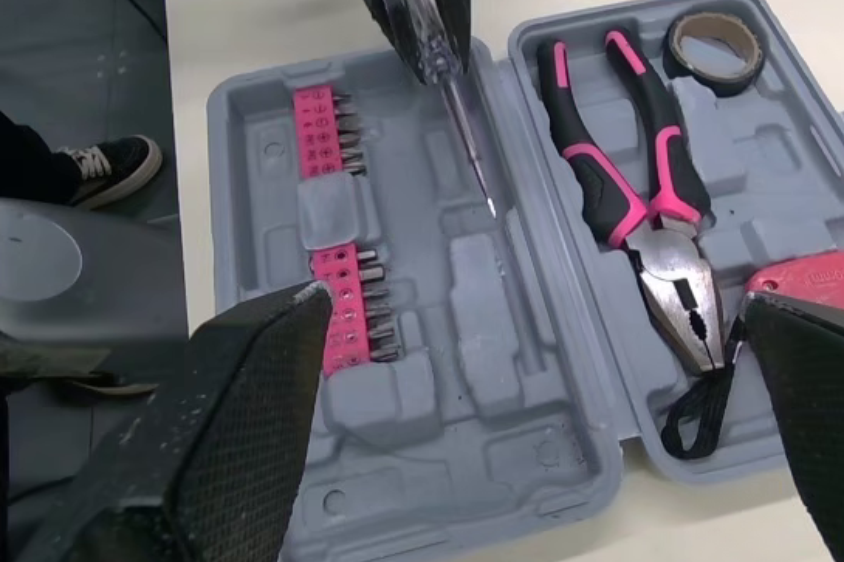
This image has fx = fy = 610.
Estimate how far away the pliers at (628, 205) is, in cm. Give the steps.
Physical size ≈ 4.8 cm
Opposite edges: (585, 221), (700, 180)
Size in the image = √((700 − 585)² + (221 − 180)²) = 122 px
Depth = focal length × physical size / size in the image = 610 × 4.8 / 122 = 24.0 cm
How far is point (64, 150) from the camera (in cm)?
107.2
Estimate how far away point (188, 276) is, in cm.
23.9
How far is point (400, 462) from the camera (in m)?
0.20
